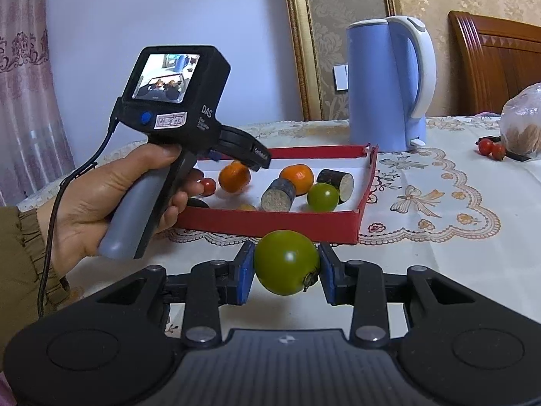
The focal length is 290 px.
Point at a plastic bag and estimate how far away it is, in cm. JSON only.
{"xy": [528, 121], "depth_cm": 32.0}
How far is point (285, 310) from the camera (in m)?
0.197
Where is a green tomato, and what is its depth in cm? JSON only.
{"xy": [286, 259], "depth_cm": 12.0}
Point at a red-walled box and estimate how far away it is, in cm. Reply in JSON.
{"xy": [337, 226], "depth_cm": 25.6}
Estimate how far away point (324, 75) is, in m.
0.980
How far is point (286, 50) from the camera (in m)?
1.032
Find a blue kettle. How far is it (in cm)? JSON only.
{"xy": [391, 55], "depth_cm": 42.2}
